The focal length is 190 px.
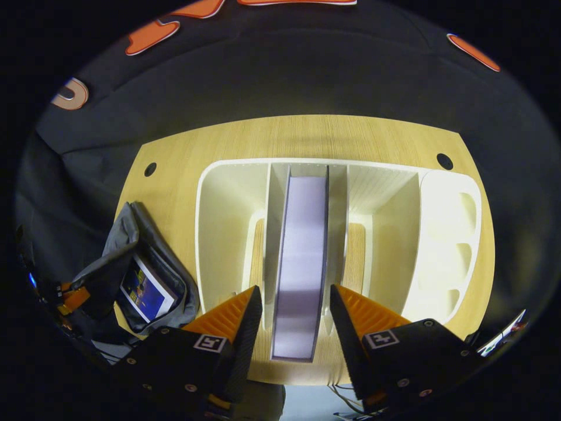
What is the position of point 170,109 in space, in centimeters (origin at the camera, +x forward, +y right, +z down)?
(36.8, -29.8, -30.7)

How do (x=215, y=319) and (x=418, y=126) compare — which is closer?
(x=215, y=319)

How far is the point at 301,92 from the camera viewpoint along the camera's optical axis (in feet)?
1.054

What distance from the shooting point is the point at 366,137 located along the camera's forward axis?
36.8 cm

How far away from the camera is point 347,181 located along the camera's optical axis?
0.581 feet

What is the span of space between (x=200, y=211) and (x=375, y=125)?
0.433 m

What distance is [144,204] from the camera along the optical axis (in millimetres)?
459

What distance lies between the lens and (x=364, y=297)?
107mm

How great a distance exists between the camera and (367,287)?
276mm

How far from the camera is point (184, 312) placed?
30.8 centimetres

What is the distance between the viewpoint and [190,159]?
1.532 feet

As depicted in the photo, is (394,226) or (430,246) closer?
(430,246)

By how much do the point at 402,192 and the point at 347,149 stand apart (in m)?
0.212

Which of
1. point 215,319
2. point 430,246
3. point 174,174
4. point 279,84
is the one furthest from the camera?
point 174,174

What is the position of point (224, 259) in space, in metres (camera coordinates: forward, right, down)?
(0.266, -0.085, 0.083)

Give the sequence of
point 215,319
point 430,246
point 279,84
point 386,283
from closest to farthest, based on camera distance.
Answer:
1. point 215,319
2. point 430,246
3. point 386,283
4. point 279,84

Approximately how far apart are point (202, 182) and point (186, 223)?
24.8 centimetres

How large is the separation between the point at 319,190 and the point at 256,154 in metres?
0.336

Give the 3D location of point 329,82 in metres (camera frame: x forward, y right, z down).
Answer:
(0.275, 0.091, -0.282)

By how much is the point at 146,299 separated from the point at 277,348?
0.421 meters

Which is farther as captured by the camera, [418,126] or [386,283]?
[418,126]

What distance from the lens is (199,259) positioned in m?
0.204

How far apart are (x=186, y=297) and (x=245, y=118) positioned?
52.3cm
